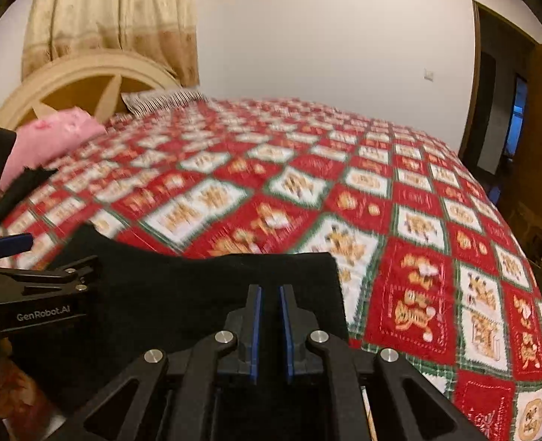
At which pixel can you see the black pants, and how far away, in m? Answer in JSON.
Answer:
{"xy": [176, 296], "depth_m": 0.139}

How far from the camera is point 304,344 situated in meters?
0.074

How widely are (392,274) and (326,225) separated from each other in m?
0.097

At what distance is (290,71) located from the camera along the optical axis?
1677mm

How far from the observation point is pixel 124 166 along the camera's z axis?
0.437m

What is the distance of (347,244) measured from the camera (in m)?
0.240

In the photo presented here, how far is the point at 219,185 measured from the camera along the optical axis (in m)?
0.337

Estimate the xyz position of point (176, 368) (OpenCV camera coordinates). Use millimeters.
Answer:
(-31, 48, 59)

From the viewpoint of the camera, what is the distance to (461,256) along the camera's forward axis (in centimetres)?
21.7

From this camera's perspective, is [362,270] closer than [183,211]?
Yes

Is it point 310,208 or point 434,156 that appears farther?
point 434,156

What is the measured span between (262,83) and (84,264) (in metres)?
2.073

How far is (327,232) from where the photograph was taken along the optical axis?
255 mm

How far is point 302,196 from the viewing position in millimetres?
317

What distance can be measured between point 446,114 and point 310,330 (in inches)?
88.88

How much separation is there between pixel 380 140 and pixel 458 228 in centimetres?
43.4

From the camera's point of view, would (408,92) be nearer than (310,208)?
No

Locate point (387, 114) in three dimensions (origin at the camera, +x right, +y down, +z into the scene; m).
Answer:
(0.994, -0.915, 1.637)
